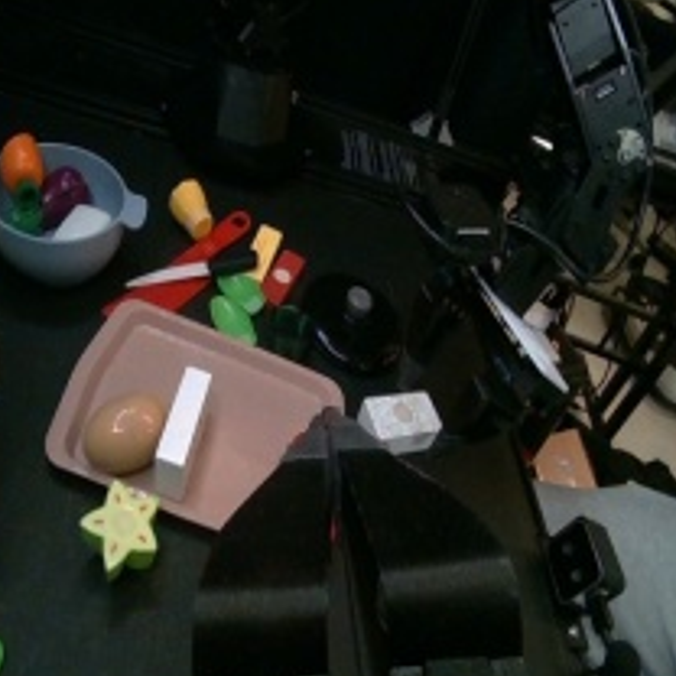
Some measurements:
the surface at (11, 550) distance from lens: 0.307 metres.
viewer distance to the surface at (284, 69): 0.625 metres.
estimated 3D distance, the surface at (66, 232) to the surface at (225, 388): 0.177 metres.
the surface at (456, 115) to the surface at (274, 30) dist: 0.345 metres.
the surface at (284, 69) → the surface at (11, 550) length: 0.490 metres.
